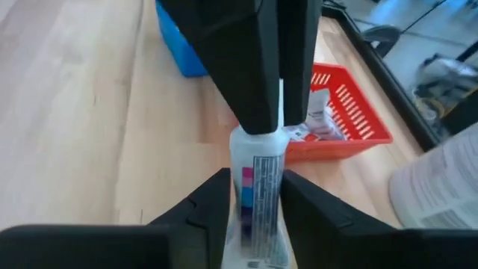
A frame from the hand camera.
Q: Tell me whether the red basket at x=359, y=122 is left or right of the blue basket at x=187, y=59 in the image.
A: right
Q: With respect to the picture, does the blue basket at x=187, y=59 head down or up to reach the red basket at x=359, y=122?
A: down
